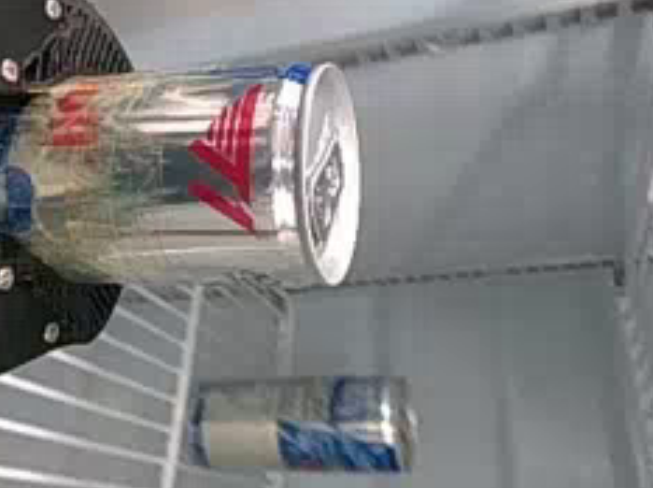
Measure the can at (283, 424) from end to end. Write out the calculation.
True size ≈ 13.4 cm
Endpoints: (189, 424), (416, 424)
Size in pixels = 416 - 189 = 227 px
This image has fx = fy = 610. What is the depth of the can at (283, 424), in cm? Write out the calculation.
Distance = focal length * true size / size in pixels = 610 * 13.4 / 227 = 36.0 cm
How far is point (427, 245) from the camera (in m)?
0.47
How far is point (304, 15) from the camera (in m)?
0.27
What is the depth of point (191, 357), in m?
0.38
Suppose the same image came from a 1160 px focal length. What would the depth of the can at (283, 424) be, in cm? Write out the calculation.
Distance = focal length * true size / size in pixels = 1160 * 13.4 / 227 = 68.5 cm
